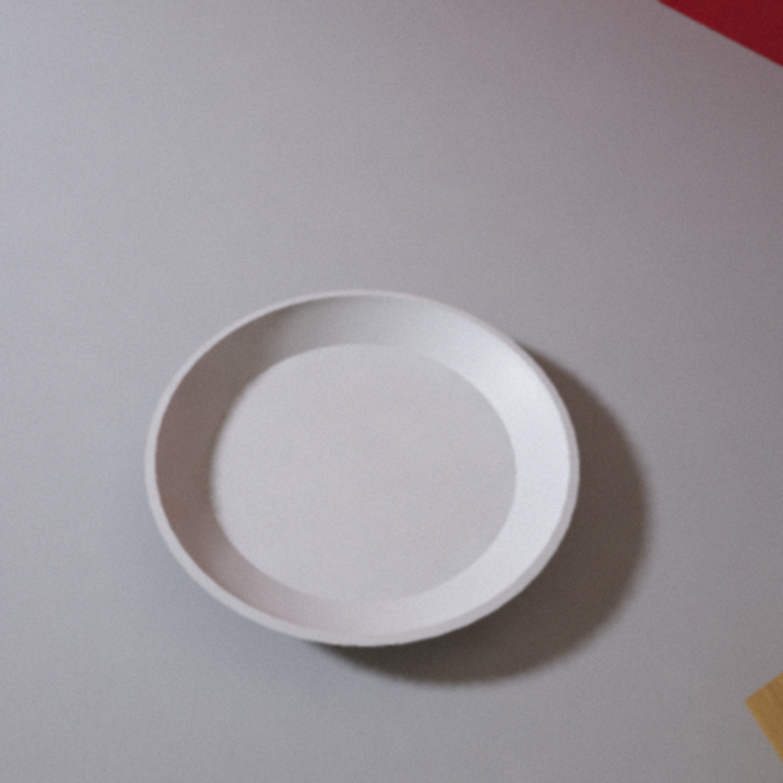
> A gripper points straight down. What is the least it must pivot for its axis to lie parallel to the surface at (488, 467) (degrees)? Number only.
90
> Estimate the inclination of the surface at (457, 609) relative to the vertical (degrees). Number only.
47
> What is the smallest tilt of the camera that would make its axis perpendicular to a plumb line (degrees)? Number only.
50
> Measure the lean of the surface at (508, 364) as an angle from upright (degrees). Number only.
46
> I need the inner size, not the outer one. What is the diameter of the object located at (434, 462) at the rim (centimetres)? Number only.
15
